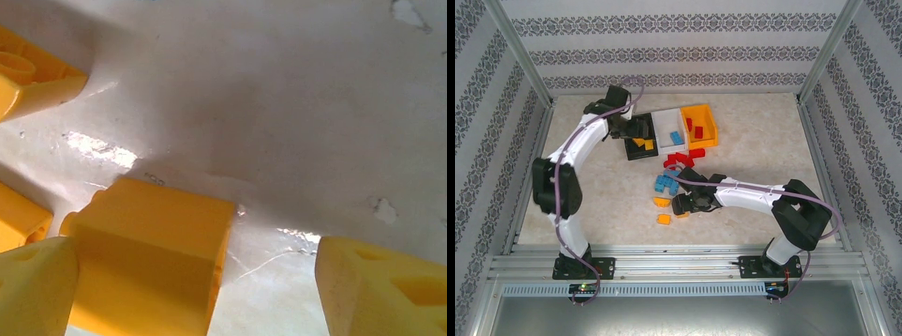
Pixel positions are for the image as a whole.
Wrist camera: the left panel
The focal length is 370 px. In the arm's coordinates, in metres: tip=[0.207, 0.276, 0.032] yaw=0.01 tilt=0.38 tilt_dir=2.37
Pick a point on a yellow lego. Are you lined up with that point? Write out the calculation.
Yellow lego: at (151, 262)
Going straight down, the gripper lands at: (196, 255)
Error right in the image ≈ -0.010 m
Error up in the image ≈ 0.000 m
Image right, in the arm's axes = (cos(yaw), sin(yaw)) = (cos(0.01), sin(0.01)) = (1.000, 0.010)
Image up, in the arm's axes = (-sin(yaw), cos(yaw)) = (-0.010, 1.000)
Move = error right × image right + error up × image up = -0.010 × (1.000, 0.010) + 0.000 × (-0.010, 1.000) = (-0.010, 0.000) m
New position = tip + move = (0.207, 0.276) + (-0.010, 0.000) = (0.197, 0.276) m
Distance to move = √((-0.010)² + 0.000²) = 0.010 m
Lined up (within 0.02 m)? 0.010 < 0.02, so yes
